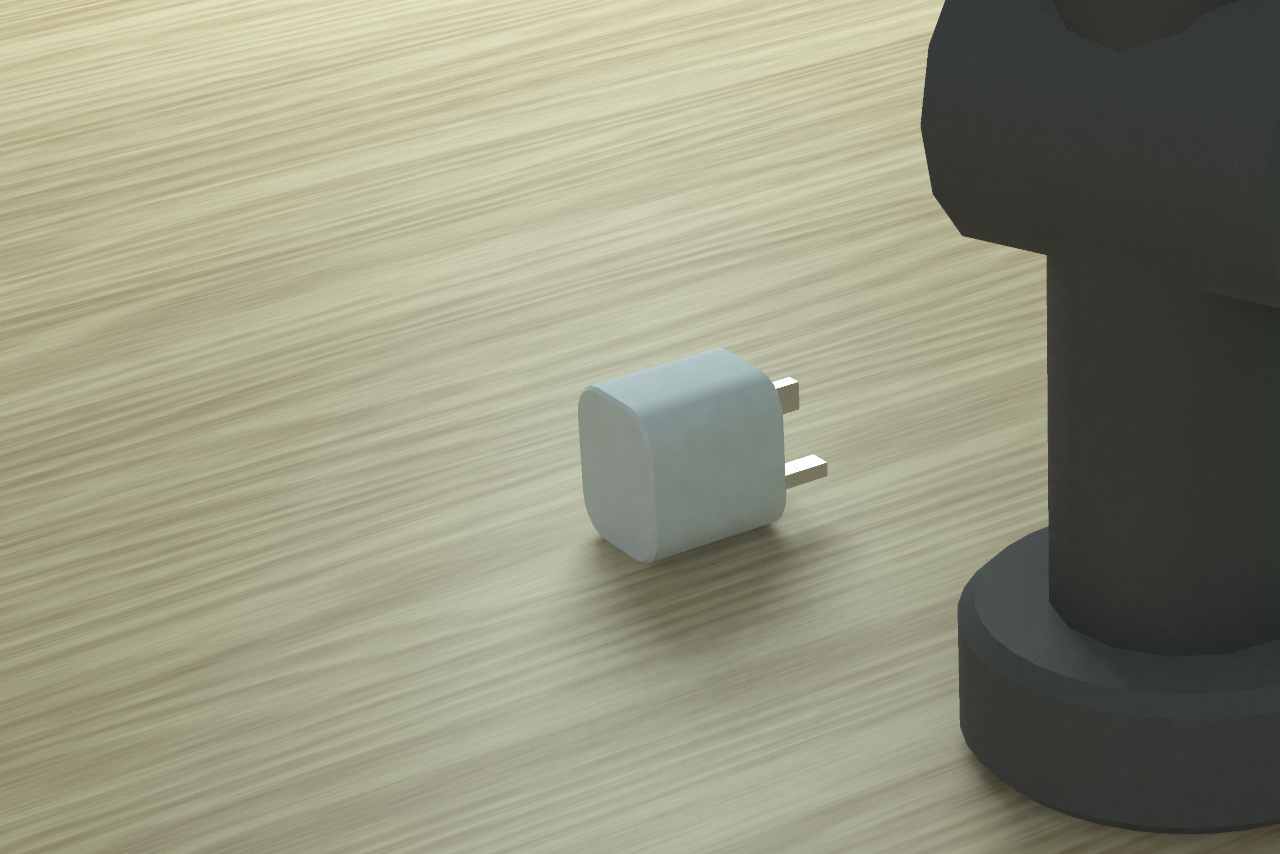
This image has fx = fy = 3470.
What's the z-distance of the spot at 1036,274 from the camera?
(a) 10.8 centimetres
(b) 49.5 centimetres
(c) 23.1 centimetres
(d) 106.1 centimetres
d
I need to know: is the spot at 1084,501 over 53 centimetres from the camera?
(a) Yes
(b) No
a
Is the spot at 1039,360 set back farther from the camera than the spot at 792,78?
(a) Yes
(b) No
b
